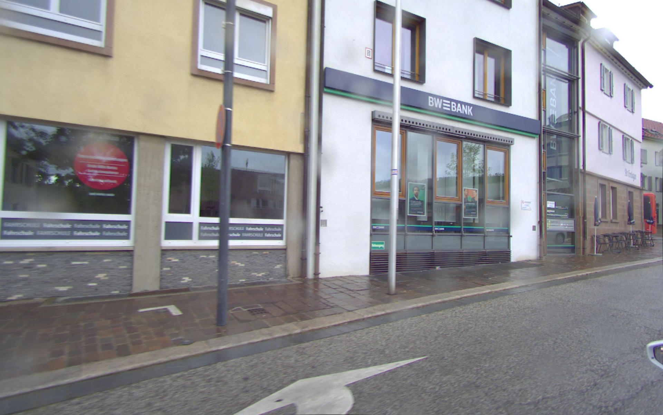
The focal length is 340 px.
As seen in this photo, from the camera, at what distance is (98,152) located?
251 inches

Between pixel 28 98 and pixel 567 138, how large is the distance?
16896 millimetres

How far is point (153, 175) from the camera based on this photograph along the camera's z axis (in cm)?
661

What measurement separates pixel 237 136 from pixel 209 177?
654cm

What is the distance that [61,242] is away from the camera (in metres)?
6.03

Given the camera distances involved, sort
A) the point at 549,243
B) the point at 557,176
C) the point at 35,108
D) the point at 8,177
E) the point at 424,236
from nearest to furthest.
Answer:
the point at 35,108 → the point at 424,236 → the point at 8,177 → the point at 549,243 → the point at 557,176

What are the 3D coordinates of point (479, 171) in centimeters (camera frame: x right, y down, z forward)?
(456, -116, 1067)

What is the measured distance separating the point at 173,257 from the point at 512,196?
32.9 feet

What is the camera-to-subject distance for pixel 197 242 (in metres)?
7.09

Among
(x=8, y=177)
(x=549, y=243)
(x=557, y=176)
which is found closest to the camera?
(x=8, y=177)

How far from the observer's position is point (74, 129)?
725cm

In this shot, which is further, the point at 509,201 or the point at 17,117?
the point at 509,201

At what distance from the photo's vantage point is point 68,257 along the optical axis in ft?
19.8

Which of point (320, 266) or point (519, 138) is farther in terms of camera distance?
point (519, 138)

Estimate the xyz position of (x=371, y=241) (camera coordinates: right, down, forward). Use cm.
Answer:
(94, 76, 857)

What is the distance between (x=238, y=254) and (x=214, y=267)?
0.57 metres

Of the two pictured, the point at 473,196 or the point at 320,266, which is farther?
the point at 473,196

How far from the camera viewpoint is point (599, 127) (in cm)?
1597

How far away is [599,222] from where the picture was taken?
1505cm

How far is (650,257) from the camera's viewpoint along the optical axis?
37.9ft

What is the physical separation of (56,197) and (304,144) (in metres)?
8.84

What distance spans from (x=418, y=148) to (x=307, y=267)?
15.6ft

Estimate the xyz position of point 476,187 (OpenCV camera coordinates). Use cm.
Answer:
(445, -66, 1065)
